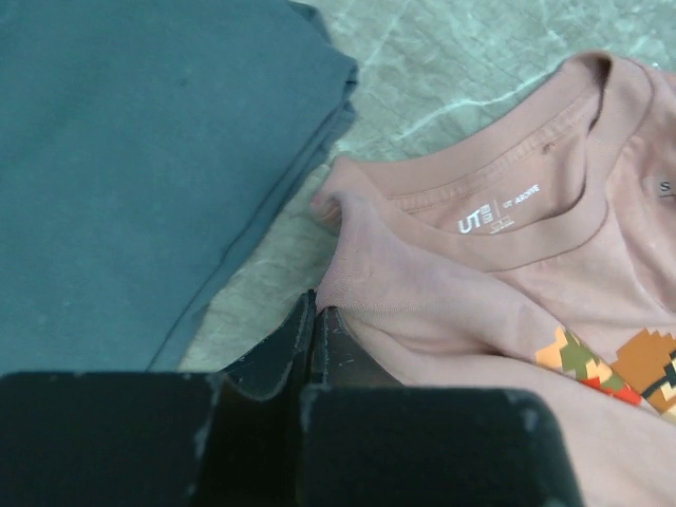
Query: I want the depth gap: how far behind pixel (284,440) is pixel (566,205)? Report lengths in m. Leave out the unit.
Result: 0.203
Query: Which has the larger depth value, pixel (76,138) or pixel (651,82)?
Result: pixel (651,82)
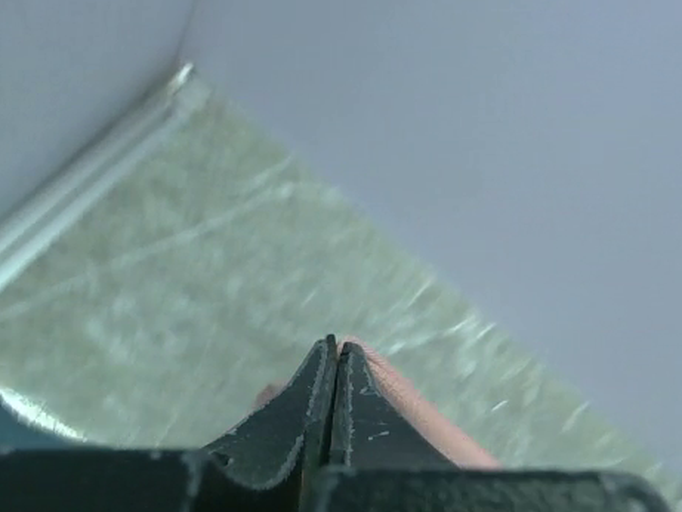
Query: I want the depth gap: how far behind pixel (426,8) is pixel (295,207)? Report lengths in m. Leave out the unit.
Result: 0.170
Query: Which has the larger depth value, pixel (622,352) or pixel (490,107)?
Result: pixel (622,352)
